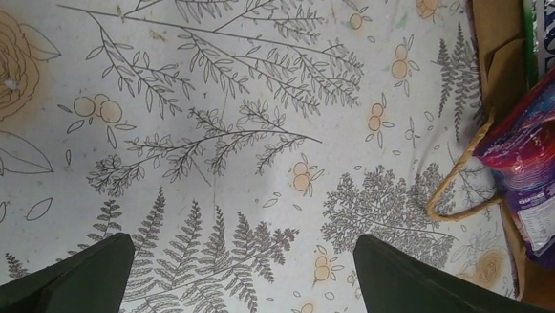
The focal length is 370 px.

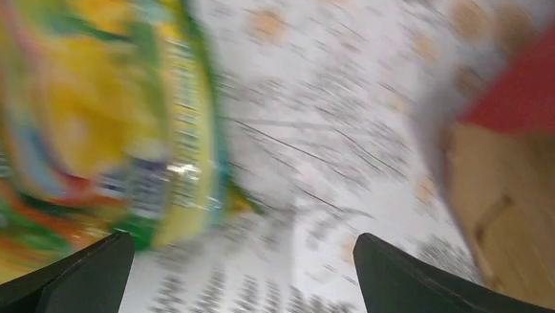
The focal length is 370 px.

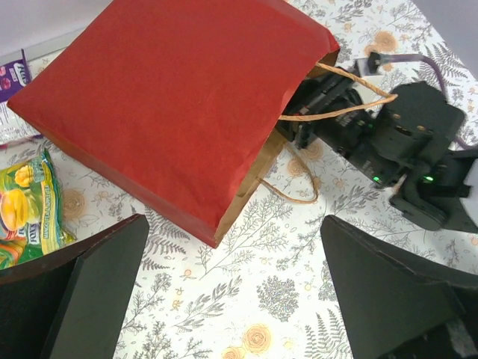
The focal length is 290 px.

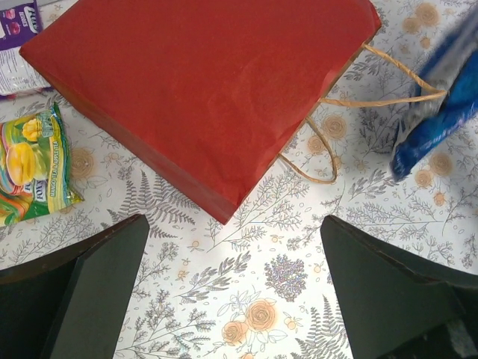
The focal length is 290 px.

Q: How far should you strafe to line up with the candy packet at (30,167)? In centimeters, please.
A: 24.8 cm to the left.
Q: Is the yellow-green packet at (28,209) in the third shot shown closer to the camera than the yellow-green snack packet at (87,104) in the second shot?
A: No.
